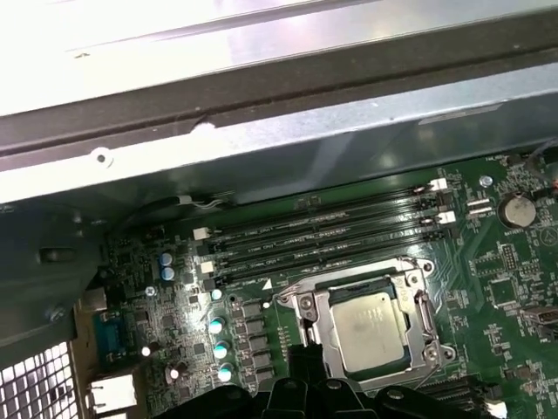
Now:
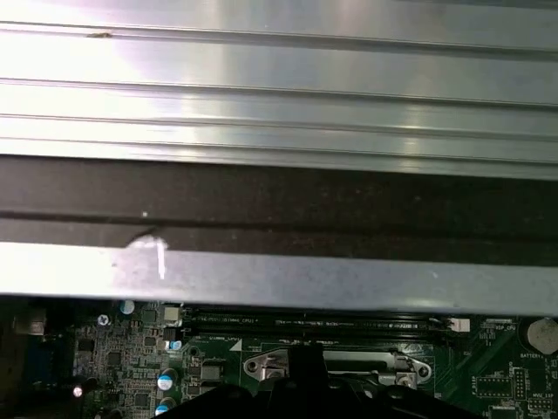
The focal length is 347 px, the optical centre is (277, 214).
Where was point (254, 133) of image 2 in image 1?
hidden
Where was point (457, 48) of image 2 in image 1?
out of view
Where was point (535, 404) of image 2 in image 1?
[526, 270]
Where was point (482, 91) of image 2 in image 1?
[423, 22]
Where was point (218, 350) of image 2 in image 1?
[252, 292]
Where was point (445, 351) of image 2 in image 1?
[441, 244]
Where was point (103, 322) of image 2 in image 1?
[150, 293]
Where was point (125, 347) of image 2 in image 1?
[174, 310]
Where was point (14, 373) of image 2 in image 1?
[91, 346]
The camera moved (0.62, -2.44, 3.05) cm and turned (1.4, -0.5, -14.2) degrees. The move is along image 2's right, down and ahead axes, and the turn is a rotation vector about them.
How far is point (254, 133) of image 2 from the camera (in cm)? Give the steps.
In image 1: hidden, so can't triangulate
Depth ≈ 23.2 cm
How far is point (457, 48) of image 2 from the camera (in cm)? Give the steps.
In image 1: out of view, so can't triangulate
Depth ≈ 23.4 cm
